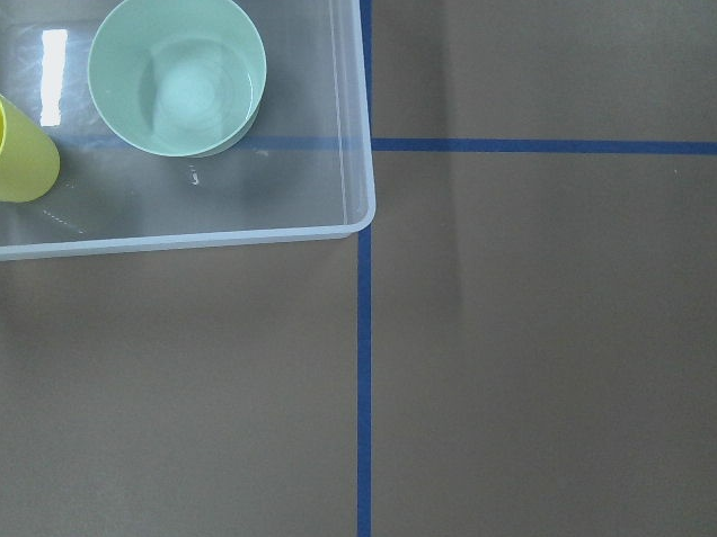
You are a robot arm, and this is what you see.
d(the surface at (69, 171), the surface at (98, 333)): 123 millimetres
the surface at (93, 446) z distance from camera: 379 millimetres
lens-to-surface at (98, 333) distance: 384 millimetres
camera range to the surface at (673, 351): 395 millimetres
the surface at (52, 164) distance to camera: 378 millimetres
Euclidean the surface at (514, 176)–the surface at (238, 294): 226 millimetres
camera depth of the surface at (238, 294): 389 millimetres
